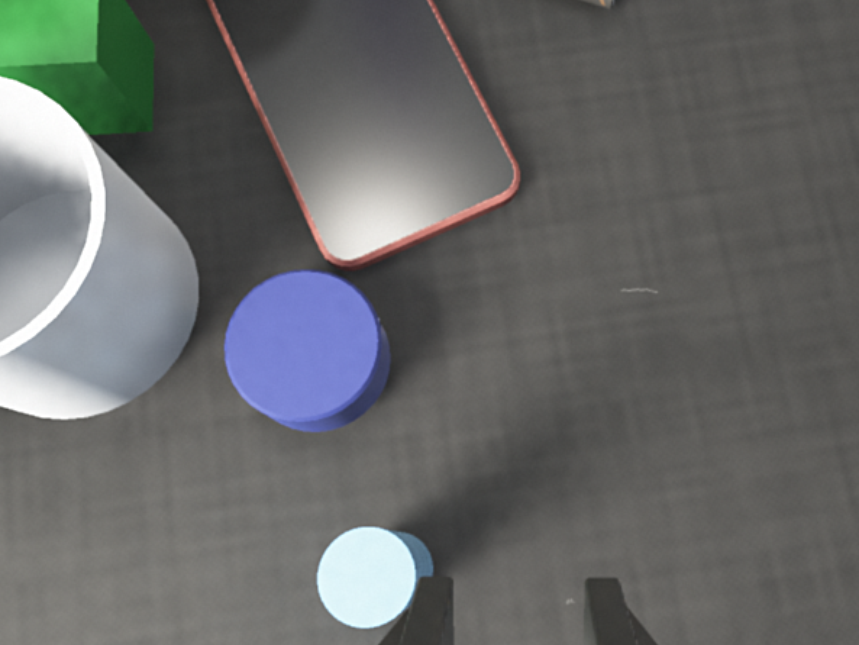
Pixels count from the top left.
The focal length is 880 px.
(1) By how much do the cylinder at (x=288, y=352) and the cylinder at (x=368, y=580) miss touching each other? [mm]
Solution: 38
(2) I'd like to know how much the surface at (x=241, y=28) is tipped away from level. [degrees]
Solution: 0
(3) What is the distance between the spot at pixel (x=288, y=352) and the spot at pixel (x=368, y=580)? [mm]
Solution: 86
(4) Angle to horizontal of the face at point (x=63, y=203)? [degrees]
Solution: 0
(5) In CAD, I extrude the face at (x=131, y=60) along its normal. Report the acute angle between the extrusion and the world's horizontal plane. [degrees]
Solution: 0
